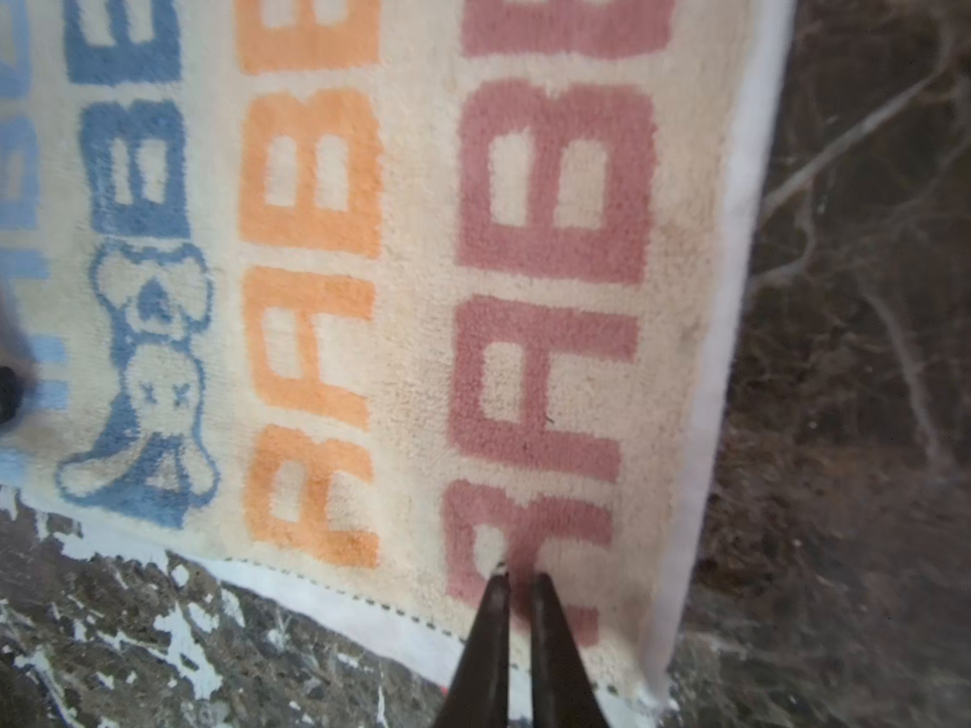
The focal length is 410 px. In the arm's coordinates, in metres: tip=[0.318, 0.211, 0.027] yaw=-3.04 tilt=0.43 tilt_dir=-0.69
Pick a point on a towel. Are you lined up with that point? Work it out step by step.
Towel: at (348, 249)
Spot straight below the gripper: (522, 574)
Offset right in the image ≈ -0.042 m
Offset up in the image ≈ 0.075 m
Image right, in the arm's axes = (cos(yaw), sin(yaw)) = (cos(-3.04), sin(-3.04)) = (-0.995, -0.101)
Image up, in the arm's axes = (-sin(yaw), cos(yaw)) = (0.101, -0.995)
Move = offset right × image right + offset up × image up = -0.042 × (-0.995, -0.101) + 0.075 × (0.101, -0.995) = (0.049, -0.070) m
Target = tip + move = (0.318, 0.211) + (0.049, -0.070) = (0.367, 0.141) m
Length of the move = √(0.049² + (-0.070)²) = 0.085 m
Lined up (within 0.02 m)? 0.085 ≥ 0.02, so no
